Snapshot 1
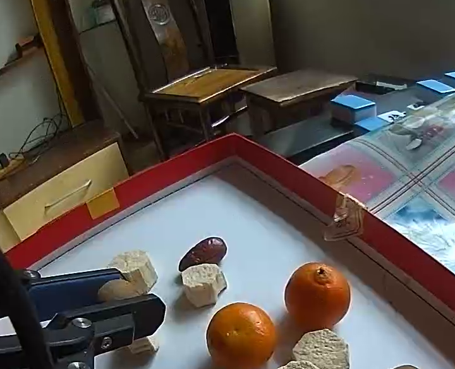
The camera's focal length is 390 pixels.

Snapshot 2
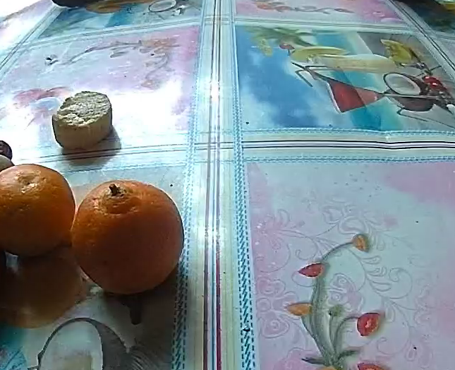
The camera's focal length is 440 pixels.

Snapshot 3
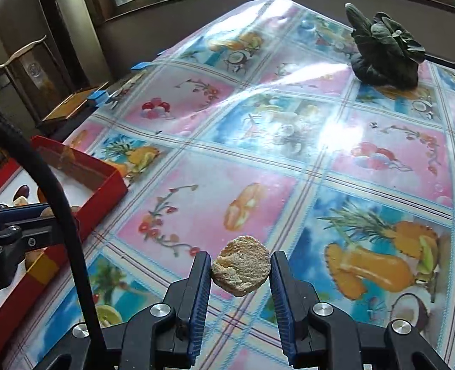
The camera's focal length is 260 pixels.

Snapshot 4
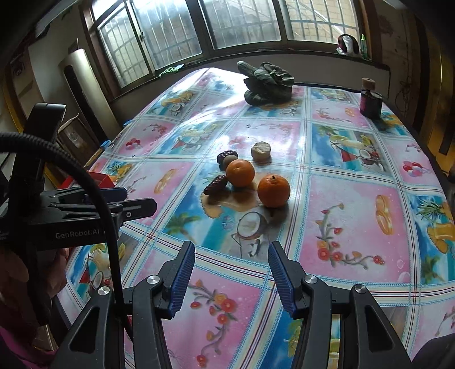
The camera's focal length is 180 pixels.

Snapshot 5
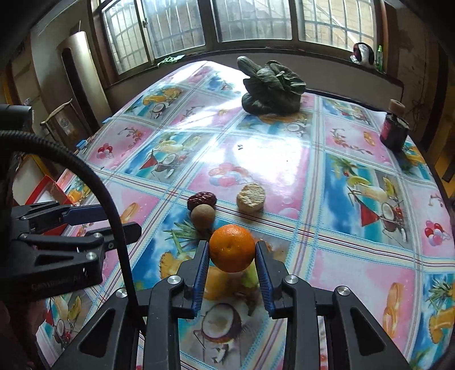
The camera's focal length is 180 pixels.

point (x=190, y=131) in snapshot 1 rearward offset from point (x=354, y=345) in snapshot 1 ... 1.3 metres
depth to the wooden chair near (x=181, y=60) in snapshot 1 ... 1.7 metres
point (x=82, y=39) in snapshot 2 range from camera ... 0.3 metres
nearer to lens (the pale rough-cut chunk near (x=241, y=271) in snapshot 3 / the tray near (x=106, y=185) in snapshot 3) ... the pale rough-cut chunk
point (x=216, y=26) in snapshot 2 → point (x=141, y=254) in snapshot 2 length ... 0.2 metres
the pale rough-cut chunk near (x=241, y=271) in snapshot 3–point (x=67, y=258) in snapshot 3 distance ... 0.2 metres
